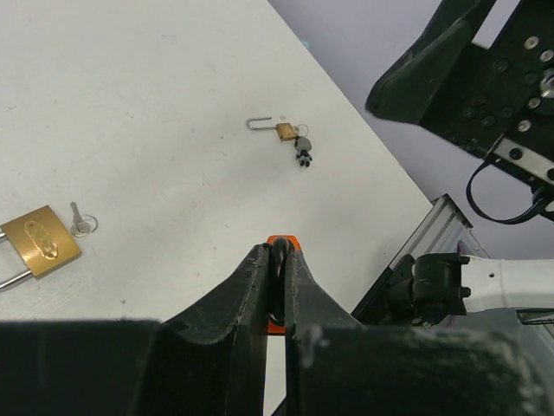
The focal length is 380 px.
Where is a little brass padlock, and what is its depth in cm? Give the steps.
Position in the image: (37, 234)
Opposite edges: (0, 225), (26, 277)
Size in the image = √((26 − 0)² + (277 − 225)²) = 58 px
Real size ≈ 6.0 cm
Depth = focal length × real size ÷ size in the image = 380 × 6.0 ÷ 58 = 39.3 cm
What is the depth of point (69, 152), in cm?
46.5
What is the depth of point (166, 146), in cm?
53.4
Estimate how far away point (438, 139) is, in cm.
75.0
